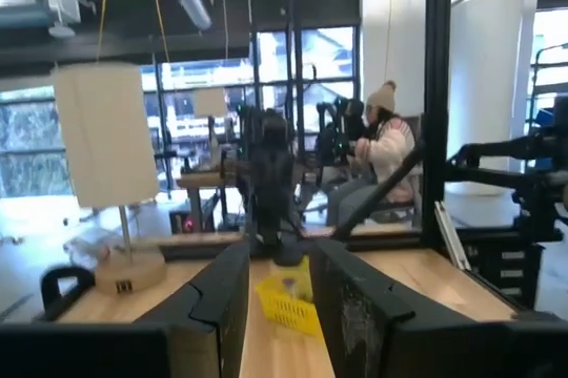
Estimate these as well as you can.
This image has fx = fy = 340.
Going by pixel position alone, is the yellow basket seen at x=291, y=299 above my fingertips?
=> No.
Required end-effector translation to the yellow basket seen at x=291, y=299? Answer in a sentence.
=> The displacement from the fingertips to the yellow basket seen at x=291, y=299 in the end-effector frame is 4.5 cm to the right, 24.7 cm down and 29.7 cm forward.
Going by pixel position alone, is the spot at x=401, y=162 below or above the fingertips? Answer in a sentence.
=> In the picture, the spot at x=401, y=162 is above the fingertips.
